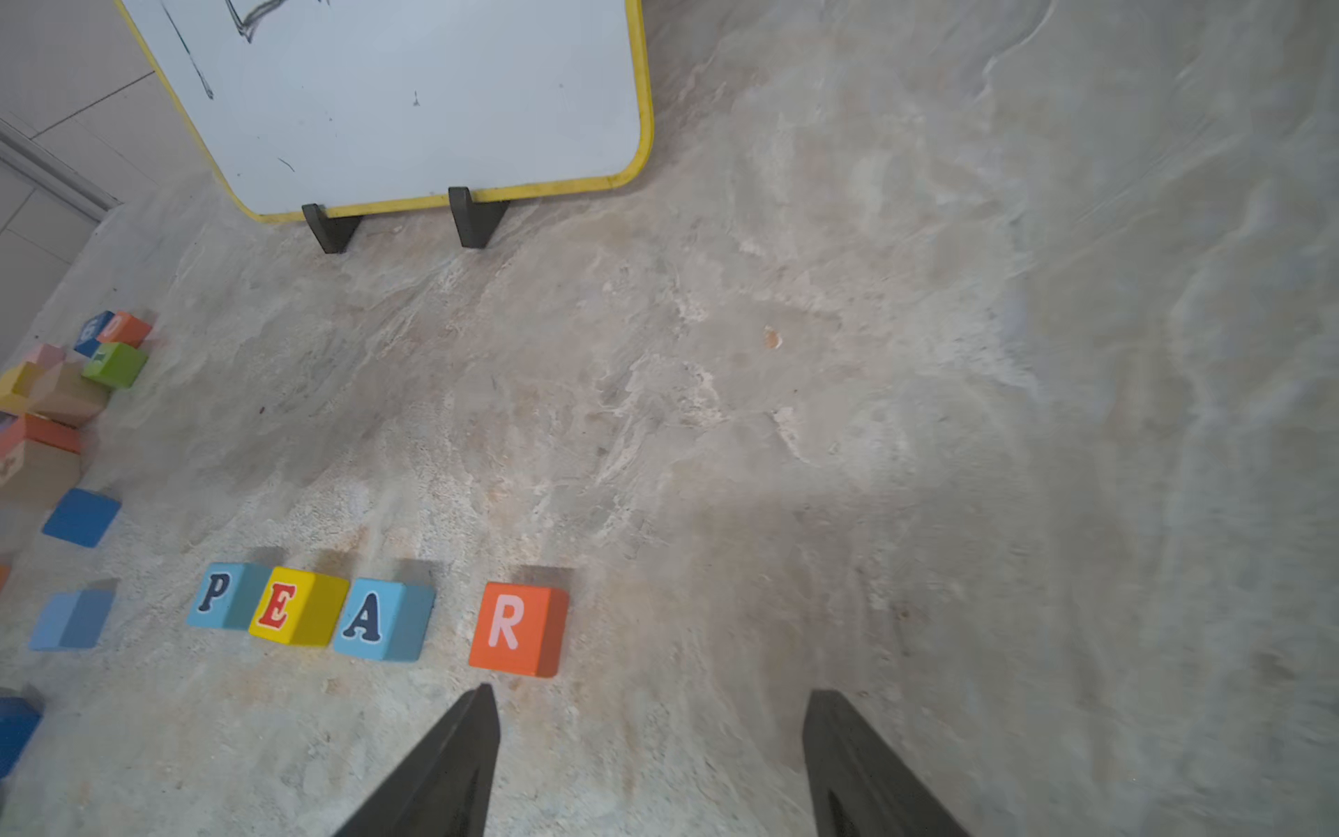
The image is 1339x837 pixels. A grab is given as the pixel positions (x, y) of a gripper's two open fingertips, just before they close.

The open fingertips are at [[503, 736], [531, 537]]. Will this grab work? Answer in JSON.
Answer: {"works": true}

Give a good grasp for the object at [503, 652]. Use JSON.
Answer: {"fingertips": [[470, 622], [584, 638]]}

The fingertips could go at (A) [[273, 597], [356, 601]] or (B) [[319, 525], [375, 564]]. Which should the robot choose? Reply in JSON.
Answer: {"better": "A", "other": "misses"}

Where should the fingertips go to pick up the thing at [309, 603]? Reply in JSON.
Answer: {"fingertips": [[266, 697], [351, 527]]}

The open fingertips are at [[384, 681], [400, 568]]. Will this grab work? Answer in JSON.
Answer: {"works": true}

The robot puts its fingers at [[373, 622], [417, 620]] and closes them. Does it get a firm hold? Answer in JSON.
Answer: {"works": false, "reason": "too_narrow"}

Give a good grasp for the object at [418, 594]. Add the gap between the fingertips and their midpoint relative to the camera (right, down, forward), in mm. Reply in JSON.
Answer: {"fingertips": [[369, 679], [418, 568]], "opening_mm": 45, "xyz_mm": [-113, 73, 209]}

